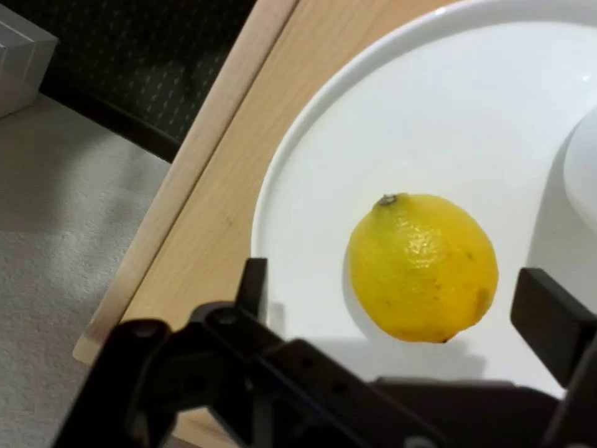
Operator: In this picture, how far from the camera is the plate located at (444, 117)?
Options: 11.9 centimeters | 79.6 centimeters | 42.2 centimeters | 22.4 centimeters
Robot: 22.4 centimeters
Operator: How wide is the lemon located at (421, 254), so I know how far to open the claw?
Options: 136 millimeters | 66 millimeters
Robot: 66 millimeters
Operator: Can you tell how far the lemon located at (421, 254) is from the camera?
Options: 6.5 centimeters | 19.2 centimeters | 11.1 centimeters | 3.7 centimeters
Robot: 19.2 centimeters
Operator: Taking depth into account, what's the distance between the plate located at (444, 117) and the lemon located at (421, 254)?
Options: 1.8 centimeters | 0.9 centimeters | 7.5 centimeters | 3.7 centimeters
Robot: 7.5 centimeters
